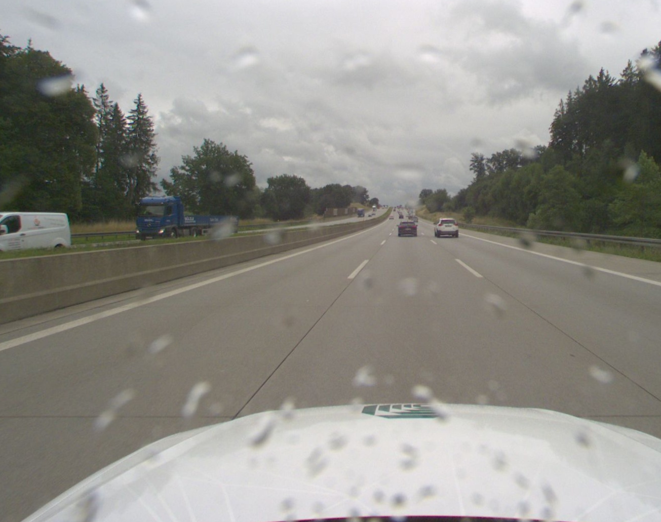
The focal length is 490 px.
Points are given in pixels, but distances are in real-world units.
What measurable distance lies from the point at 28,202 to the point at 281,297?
51.7m

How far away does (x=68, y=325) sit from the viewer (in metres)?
8.14

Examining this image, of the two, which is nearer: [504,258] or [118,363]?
[118,363]

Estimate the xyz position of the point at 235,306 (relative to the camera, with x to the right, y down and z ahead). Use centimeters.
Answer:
(-164, 79, 933)

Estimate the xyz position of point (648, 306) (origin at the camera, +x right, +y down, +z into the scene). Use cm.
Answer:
(550, 80, 790)

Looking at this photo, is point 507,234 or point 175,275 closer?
point 175,275

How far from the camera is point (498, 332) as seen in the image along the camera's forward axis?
653 centimetres

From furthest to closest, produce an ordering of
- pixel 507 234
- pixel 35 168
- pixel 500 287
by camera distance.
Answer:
1. pixel 35 168
2. pixel 507 234
3. pixel 500 287

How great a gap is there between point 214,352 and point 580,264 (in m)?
13.6

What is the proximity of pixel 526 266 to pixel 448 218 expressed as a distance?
80.5ft

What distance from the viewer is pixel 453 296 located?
31.6 feet

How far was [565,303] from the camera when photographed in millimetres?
8466

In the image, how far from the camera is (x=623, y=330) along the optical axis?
633cm

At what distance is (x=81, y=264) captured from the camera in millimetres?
10664

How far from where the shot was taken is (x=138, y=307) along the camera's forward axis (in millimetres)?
9535

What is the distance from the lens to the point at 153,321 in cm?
818

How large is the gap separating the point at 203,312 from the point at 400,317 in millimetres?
3365

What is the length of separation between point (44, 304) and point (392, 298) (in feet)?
20.5

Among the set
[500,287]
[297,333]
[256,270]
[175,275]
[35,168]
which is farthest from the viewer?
[35,168]

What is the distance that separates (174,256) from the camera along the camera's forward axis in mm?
14572

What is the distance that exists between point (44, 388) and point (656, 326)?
24.1 feet

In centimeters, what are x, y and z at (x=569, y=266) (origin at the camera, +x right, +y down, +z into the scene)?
(761, 19, 1476)

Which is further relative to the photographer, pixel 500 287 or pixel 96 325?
pixel 500 287
